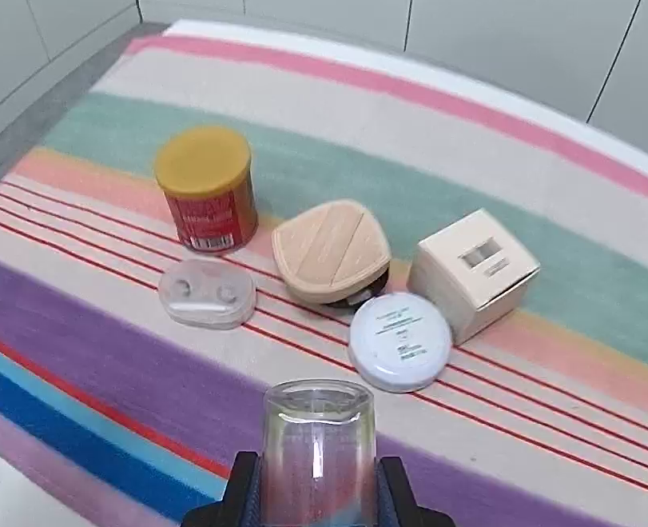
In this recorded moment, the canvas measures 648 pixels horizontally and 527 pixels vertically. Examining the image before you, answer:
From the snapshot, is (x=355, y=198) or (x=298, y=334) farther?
(x=355, y=198)

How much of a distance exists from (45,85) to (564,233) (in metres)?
1.41

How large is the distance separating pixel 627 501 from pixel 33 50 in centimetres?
151.3

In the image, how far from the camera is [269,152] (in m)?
0.37

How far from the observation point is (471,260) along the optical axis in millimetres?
255

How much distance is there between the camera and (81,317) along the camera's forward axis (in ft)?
0.93

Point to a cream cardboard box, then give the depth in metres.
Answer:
[475, 279], 0.249 metres

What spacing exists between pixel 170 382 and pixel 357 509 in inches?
7.31

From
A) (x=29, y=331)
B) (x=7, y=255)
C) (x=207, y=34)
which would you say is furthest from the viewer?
(x=207, y=34)

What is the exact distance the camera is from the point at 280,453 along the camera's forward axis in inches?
4.19

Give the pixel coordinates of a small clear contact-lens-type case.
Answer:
[208,295]

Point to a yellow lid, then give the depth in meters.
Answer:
(208,191), 0.262 meters

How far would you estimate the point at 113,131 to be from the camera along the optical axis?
386 mm

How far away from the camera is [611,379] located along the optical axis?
0.26m

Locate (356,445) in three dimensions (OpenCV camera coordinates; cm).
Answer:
(0.8, 4.1, 10.6)

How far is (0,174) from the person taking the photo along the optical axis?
102.9 centimetres

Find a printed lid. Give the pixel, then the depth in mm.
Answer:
(400, 343), 258 mm

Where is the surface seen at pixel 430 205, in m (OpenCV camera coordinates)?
(0.073, -0.041, 0.337)

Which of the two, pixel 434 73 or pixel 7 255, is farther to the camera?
pixel 434 73

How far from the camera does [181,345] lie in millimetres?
273

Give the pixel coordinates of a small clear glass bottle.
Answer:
[319,471]

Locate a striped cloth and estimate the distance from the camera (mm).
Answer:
[471, 111], 403 mm

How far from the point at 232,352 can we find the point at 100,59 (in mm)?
1381
